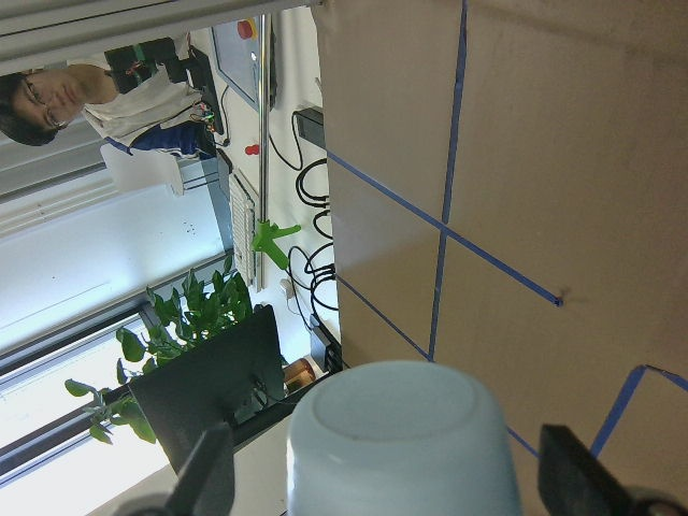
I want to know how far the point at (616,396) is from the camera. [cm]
47.1 cm
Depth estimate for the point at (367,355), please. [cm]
92.1 cm
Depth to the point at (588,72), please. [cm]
36.3 cm
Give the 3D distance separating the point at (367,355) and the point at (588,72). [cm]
65.5 cm
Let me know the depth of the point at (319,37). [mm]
618 mm
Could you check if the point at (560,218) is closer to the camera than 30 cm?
no
